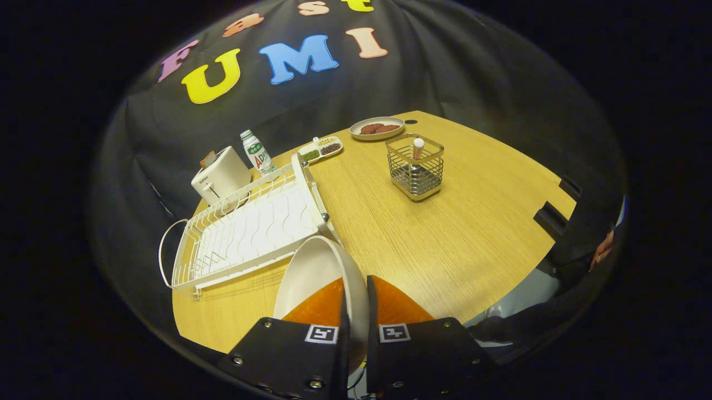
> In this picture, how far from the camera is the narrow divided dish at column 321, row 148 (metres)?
0.572m
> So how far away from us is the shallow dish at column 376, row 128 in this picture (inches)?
23.5in
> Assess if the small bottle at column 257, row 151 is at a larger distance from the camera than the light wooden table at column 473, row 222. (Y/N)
Y
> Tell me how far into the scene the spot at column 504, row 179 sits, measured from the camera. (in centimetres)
30.0cm
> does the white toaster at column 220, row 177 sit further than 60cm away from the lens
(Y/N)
N
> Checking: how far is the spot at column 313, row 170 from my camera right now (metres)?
0.516m
